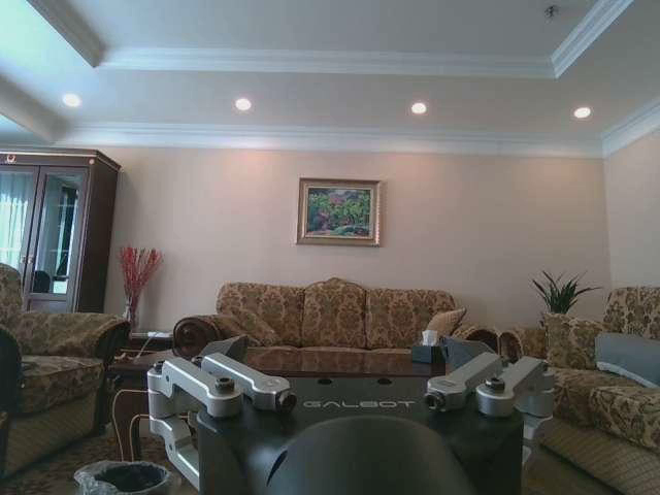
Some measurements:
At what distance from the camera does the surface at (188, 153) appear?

3917 millimetres

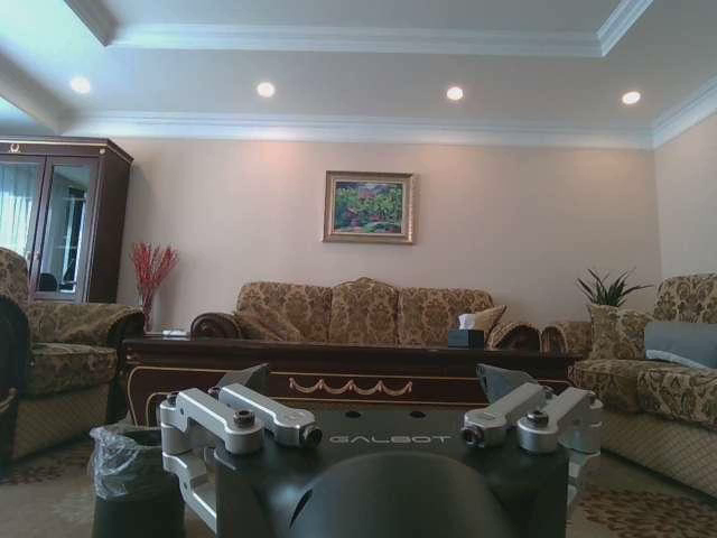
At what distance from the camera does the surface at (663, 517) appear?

1406 millimetres

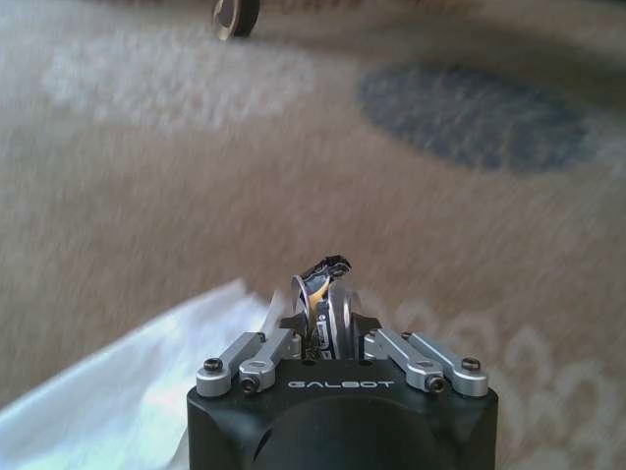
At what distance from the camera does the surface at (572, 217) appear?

427 millimetres

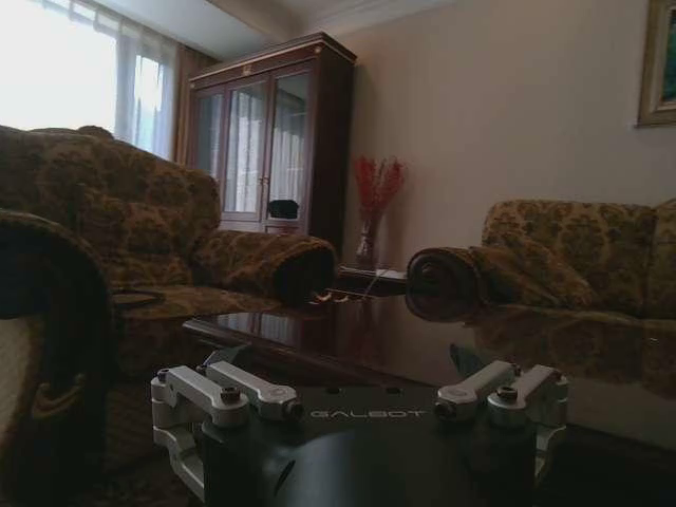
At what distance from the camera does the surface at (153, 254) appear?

1504 millimetres

